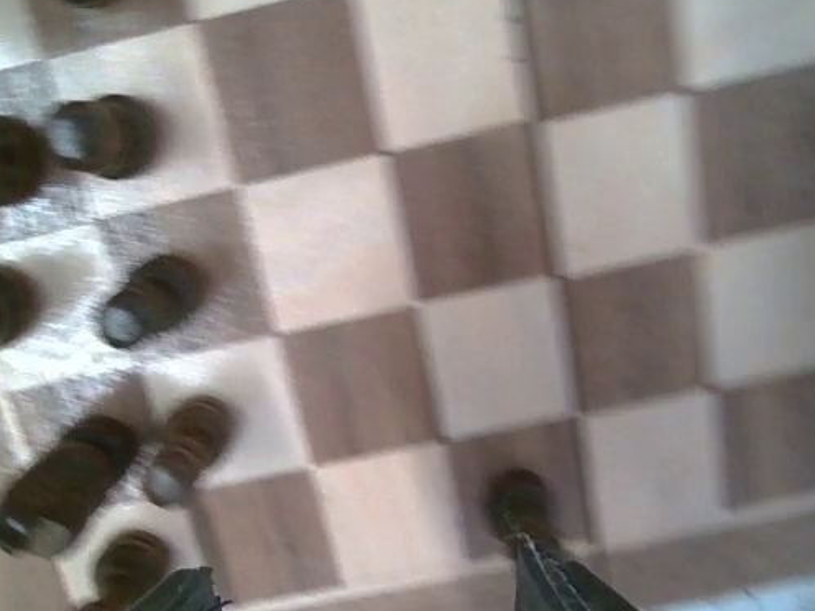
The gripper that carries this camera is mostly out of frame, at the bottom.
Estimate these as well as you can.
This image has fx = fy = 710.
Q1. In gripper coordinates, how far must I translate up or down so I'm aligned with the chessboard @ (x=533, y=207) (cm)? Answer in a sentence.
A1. The gripper should go 3.8 centimeters up.

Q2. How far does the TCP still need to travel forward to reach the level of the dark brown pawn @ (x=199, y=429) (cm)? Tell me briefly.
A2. Roughly 4.9 centimeters ahead of the tips.

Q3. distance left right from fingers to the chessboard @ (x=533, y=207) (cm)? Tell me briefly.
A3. About 2.9 centimeters to the right, I think.

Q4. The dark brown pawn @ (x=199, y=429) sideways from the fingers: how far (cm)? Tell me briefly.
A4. About 3.7 centimeters to the left, I think.

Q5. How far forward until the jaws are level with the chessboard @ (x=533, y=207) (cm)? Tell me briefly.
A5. 6.8 centimeters along the approach axis.

